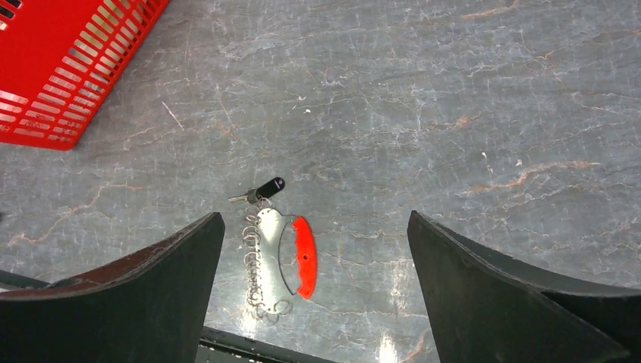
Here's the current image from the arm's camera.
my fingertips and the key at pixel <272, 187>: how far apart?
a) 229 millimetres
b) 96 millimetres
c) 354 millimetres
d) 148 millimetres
c) 354 millimetres
